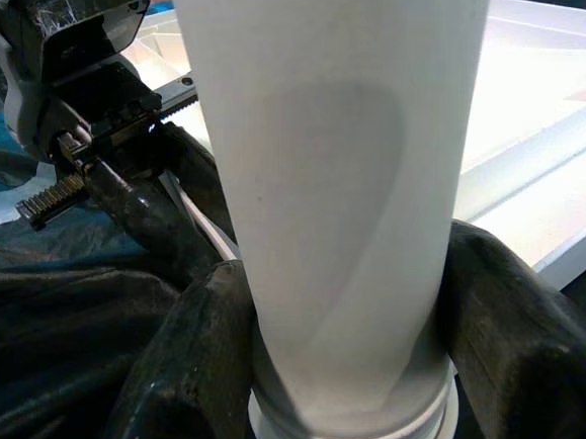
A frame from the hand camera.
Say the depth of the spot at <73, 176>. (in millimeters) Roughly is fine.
around 152mm
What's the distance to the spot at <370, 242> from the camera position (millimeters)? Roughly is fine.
around 58mm
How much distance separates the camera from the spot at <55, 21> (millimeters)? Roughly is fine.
around 109mm
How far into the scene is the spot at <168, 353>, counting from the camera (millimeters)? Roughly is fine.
around 62mm
